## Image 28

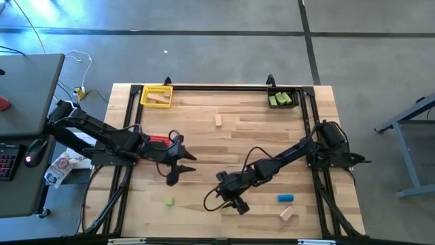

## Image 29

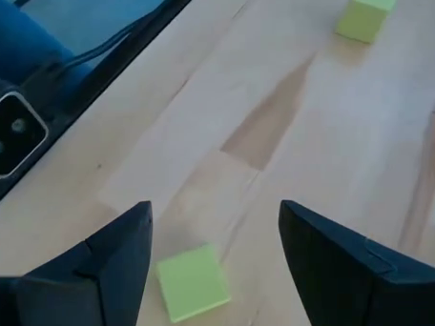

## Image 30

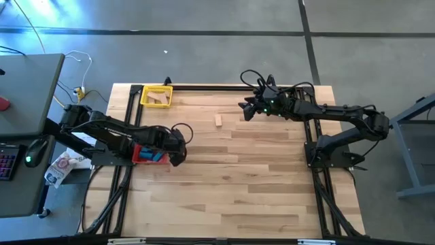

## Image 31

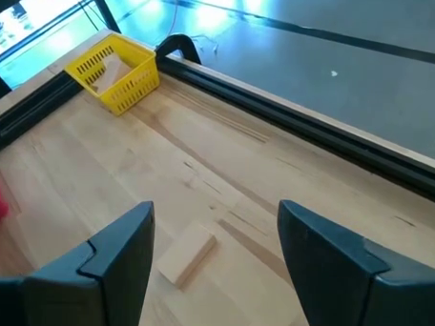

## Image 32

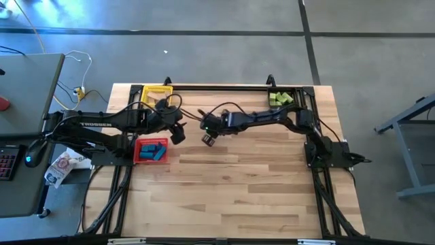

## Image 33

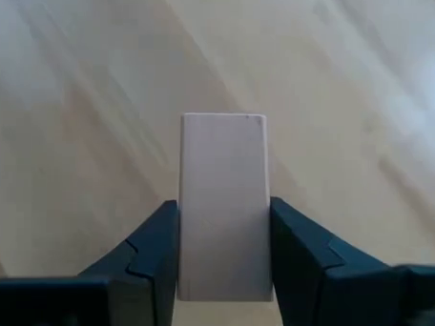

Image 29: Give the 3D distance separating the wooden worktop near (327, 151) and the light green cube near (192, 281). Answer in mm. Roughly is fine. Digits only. 118
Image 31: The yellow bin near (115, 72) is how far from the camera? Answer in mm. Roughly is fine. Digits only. 465
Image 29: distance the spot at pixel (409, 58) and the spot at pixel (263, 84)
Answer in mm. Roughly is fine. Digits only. 115
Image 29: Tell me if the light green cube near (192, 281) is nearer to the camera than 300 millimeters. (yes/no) yes
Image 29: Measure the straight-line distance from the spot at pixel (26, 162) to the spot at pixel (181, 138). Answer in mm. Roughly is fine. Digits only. 102
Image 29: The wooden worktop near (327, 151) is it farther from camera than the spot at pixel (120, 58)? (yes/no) no
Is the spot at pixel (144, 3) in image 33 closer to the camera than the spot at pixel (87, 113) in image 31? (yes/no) yes
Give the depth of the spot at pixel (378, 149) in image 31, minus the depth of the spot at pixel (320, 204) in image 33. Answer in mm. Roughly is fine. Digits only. 165
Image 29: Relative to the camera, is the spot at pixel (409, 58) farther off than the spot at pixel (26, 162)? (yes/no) yes
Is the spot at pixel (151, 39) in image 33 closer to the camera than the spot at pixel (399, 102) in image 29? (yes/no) yes
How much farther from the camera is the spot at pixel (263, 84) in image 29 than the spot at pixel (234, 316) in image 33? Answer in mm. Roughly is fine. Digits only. 95
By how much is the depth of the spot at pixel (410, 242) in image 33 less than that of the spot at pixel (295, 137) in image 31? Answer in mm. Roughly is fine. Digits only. 214
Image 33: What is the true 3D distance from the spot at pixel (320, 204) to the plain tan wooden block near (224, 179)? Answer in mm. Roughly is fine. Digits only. 76
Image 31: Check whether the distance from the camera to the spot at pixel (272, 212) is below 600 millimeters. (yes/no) yes
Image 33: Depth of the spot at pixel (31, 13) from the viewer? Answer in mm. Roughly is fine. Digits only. 144
